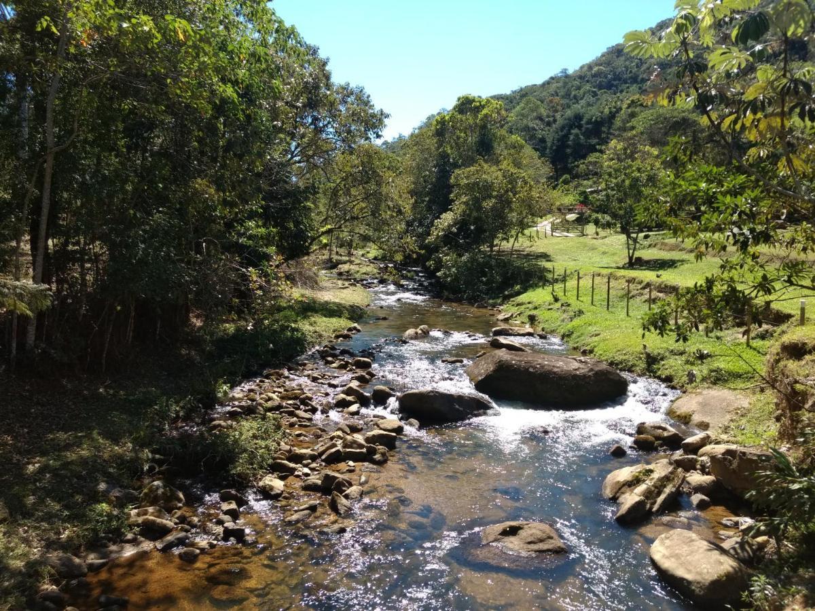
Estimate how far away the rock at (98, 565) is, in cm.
778.5
